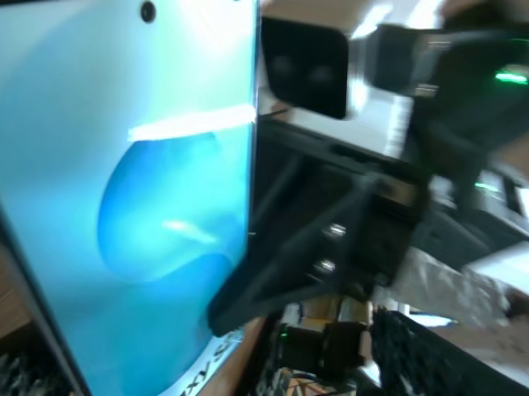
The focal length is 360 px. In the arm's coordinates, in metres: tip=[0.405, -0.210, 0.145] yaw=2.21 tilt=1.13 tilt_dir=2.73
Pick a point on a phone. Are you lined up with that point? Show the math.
Phone: at (123, 165)
Where the gripper would land if it went straight down: (169, 313)
Gap right in the image ≈ -0.029 m
Gap up in the image ≈ 0.039 m
Image right, in the arm's axes = (cos(yaw), sin(yaw)) = (cos(2.21), sin(2.21)) = (-0.597, 0.803)
Image up, in the arm's axes = (-sin(yaw), cos(yaw)) = (-0.803, -0.597)
Move = gap right × image right + gap up × image up = -0.029 × (-0.597, 0.803) + 0.039 × (-0.803, -0.597) = (-0.014, -0.047) m
Goal = tip + move = (0.405, -0.210) + (-0.014, -0.047) = (0.391, -0.257) m
Distance to move = √((-0.014)² + (-0.047)²) = 0.049 m
Lined up (within 0.02 m)? 0.049 ≥ 0.02, so no
